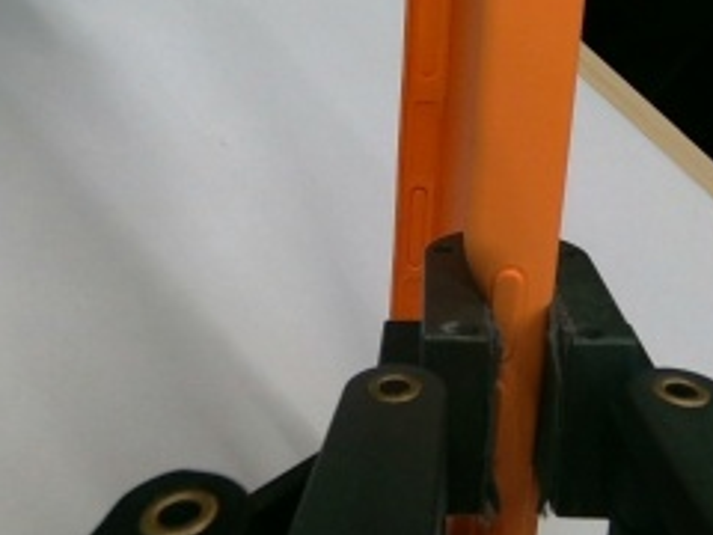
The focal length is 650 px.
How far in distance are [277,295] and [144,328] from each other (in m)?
0.040

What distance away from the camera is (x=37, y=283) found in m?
0.180

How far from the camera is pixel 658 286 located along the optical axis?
27.6 centimetres

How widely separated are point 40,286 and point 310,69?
0.485 feet

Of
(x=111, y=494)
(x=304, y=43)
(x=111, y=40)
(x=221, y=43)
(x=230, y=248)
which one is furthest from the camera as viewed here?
(x=304, y=43)

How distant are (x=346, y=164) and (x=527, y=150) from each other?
180mm

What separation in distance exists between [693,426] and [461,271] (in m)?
0.035

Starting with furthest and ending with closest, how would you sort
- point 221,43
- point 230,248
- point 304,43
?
1. point 304,43
2. point 221,43
3. point 230,248

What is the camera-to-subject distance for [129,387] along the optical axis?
6.76 inches

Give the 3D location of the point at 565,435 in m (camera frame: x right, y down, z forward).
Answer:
(0.025, 0.020, 0.074)

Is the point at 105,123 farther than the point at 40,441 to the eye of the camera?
Yes

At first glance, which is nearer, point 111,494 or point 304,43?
point 111,494

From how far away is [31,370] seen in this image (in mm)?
167

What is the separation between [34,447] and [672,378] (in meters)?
0.141

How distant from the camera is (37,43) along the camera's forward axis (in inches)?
9.09

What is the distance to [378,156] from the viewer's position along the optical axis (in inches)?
10.27

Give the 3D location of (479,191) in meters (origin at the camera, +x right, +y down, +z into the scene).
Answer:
(0.015, -0.009, 0.077)

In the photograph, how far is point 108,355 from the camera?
17.5 centimetres

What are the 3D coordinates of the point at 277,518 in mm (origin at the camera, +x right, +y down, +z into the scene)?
(-7, 24, 64)

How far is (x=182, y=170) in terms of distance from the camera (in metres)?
0.220

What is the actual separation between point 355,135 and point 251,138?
4.5 cm

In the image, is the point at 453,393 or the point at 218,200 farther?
the point at 218,200

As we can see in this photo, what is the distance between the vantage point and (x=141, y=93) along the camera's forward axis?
23.4cm
